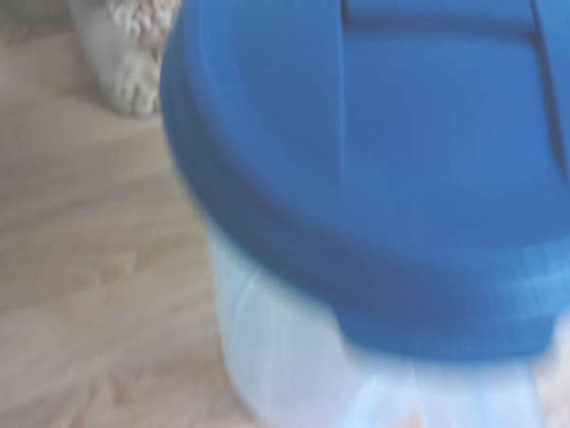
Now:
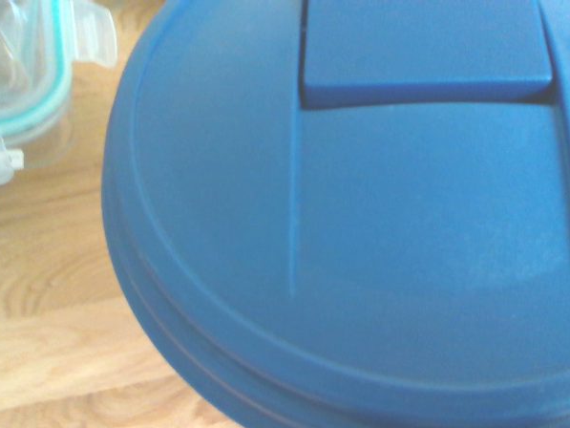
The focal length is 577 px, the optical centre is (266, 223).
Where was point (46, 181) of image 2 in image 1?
out of view
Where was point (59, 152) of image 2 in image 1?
out of view
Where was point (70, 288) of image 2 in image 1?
out of view
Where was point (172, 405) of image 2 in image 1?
[46, 422]
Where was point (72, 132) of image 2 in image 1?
out of view
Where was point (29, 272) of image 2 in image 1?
out of view
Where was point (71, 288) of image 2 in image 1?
out of view
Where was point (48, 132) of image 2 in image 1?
out of view
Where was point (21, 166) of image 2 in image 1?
out of view
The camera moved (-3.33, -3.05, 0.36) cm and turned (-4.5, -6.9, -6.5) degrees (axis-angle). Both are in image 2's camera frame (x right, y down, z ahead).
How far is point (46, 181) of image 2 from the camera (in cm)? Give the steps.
Same point in image 1: out of view, so can't triangulate
Estimated depth ≈ 35.6 cm
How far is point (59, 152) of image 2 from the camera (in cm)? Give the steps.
Same point in image 1: out of view, so can't triangulate
Estimated depth ≈ 36.3 cm
